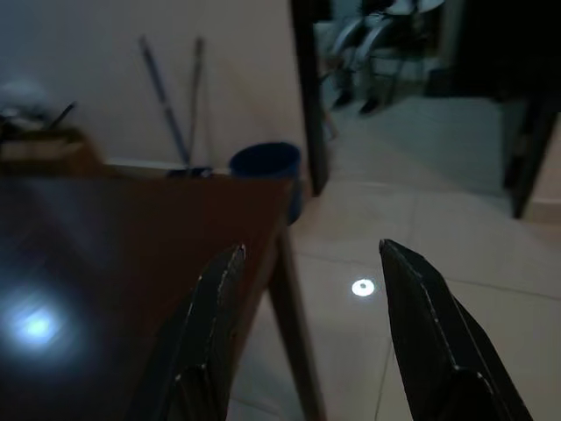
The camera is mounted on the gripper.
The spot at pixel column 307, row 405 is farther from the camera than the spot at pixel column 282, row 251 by 25cm.
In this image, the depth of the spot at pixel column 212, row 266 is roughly 10cm.
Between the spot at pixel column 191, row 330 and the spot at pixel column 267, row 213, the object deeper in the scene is the spot at pixel column 267, row 213.
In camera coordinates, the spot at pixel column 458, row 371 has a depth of 7cm.
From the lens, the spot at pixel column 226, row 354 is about 8cm away.
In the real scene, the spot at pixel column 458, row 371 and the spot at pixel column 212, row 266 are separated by 6cm, point to point.
